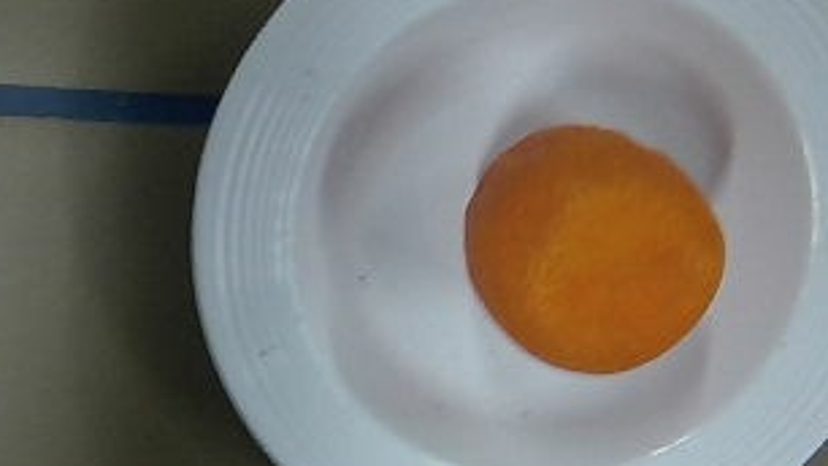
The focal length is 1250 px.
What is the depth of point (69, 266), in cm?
40.4
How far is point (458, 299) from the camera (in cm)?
41.1
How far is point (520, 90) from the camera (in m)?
0.39
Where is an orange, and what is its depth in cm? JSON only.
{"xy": [596, 242], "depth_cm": 34.0}
